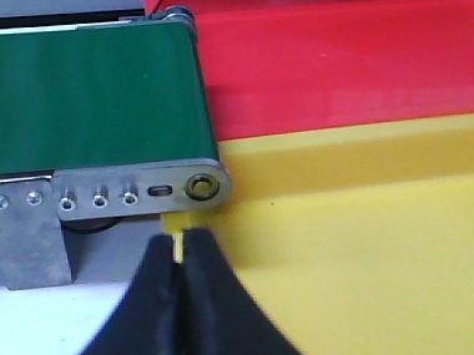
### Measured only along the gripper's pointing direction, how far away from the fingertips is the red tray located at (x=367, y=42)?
0.407 m

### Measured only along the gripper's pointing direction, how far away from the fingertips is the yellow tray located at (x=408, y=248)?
0.178 m

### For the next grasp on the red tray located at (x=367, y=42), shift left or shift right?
right

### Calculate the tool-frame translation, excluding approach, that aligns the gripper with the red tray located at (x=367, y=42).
right: 0.154 m, then down: 0.055 m

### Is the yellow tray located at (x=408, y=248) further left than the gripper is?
nope

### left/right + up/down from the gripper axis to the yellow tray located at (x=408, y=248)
right: 0.116 m, then down: 0.107 m

